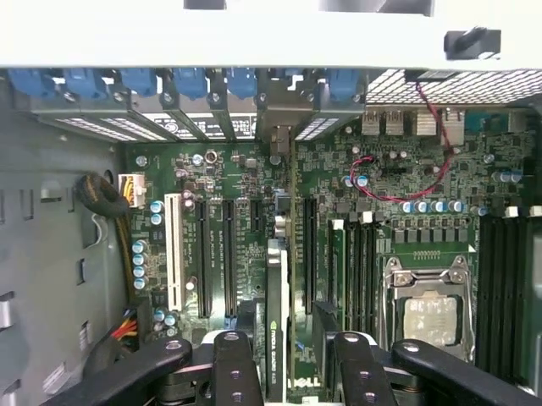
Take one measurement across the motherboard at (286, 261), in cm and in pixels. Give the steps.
Actual size ≈ 27.3 cm
Edges: (134, 271), (479, 249)
Apparent size = √((479 - 134)² + (271 - 249)²) = 346 px
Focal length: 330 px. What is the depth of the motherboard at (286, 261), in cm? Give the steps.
Depth = focal length · actual size / apparent size = 330 · 27.3 / 346 = 26.0 cm
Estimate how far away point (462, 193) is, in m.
0.264
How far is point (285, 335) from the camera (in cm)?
19.1
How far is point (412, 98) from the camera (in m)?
0.206
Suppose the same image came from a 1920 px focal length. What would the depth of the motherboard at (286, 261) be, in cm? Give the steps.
Depth = focal length · actual size / apparent size = 1920 · 27.3 / 346 = 151.5 cm
